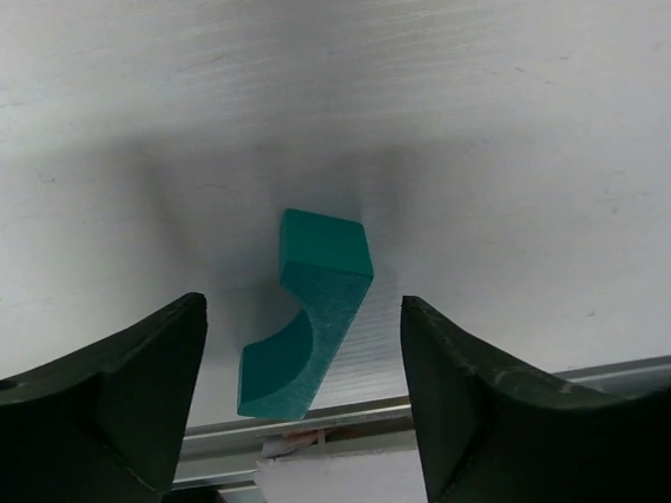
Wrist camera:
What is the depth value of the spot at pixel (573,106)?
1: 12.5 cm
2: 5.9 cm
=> 1
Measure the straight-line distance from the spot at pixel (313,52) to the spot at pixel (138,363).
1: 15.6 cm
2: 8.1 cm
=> 2
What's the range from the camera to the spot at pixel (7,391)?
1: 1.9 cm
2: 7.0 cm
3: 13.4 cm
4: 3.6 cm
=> 2
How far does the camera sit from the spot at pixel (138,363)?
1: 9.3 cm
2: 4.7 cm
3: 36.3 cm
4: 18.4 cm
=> 1
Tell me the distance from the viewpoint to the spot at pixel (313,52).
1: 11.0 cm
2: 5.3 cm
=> 1
